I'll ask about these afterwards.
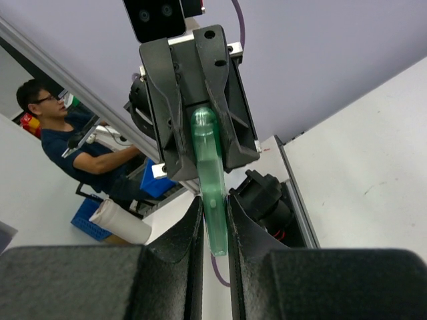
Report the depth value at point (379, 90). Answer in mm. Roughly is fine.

The camera is 615 mm from point (379, 90).

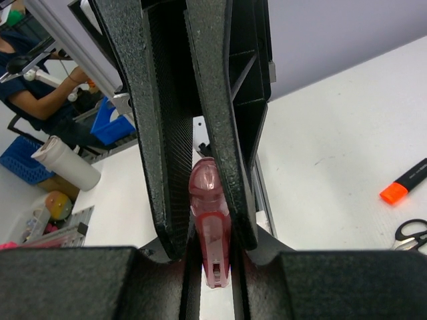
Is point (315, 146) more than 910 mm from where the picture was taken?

Nope.

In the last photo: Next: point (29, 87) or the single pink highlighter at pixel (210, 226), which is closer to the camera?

The single pink highlighter at pixel (210, 226) is the nearer one.

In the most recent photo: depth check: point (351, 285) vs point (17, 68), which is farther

Looks like point (17, 68).

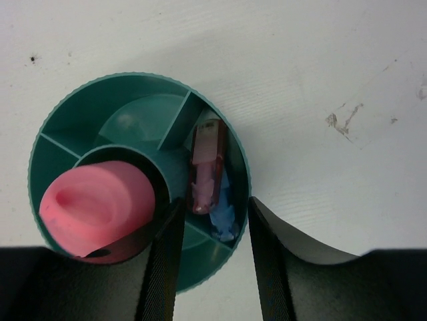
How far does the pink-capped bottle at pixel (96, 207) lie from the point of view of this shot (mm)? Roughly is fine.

Looks like 106 mm.

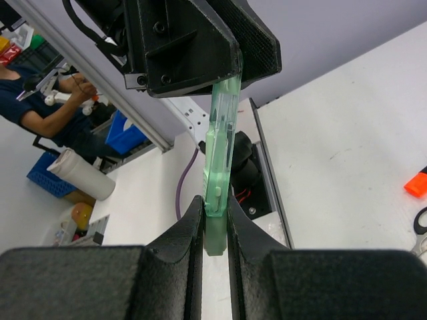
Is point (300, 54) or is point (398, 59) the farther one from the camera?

Looks like point (300, 54).

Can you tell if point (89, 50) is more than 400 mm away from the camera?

Yep.

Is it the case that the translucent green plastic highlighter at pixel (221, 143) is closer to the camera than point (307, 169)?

Yep.

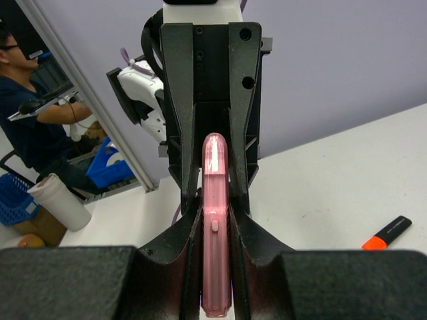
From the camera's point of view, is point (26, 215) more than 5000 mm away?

Nope.

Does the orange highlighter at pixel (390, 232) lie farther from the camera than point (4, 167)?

Nope.

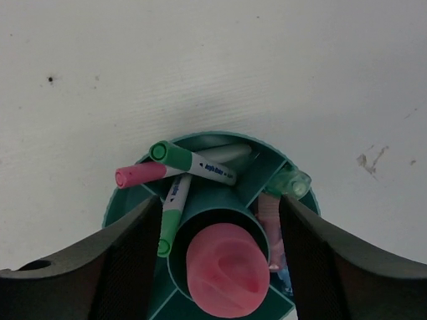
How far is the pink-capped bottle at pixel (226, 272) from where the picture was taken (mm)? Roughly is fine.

I'd estimate 156 mm.

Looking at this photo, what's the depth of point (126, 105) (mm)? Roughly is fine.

Approximately 298 mm.

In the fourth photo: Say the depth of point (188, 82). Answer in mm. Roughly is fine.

It's about 130 mm away.

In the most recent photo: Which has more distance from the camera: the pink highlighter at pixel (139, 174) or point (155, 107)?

That's point (155, 107).

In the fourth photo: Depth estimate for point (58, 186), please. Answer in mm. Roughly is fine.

I'd say 2231 mm.

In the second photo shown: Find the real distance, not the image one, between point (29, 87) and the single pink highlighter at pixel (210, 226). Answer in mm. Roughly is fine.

About 1583 mm, straight-line.

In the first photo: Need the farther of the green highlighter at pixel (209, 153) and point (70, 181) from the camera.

Probably point (70, 181).

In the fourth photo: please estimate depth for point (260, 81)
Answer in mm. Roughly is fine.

Maybe 721 mm.

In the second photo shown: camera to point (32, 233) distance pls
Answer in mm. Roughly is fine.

It's roughly 1933 mm from the lens.

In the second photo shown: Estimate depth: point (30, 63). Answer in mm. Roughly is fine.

That's 793 mm.

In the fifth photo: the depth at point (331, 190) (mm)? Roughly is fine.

Looks like 613 mm.

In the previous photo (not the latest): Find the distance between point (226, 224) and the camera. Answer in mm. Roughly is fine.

About 116 mm from the camera.

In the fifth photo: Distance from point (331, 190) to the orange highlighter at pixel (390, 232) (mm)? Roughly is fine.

It's about 161 mm.

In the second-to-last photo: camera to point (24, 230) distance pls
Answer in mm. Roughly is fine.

Looks like 2141 mm.

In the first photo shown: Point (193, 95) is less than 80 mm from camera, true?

Nope.

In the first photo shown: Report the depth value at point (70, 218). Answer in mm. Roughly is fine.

Roughly 2332 mm.

